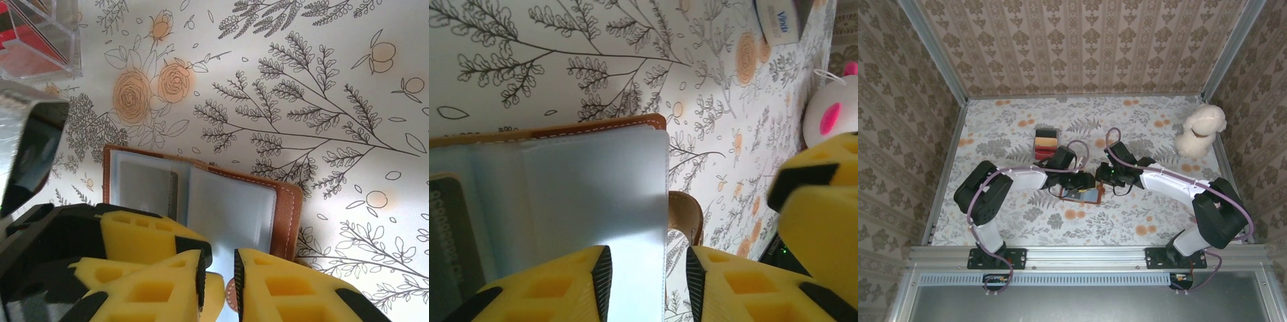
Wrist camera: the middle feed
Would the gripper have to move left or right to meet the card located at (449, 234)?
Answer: left
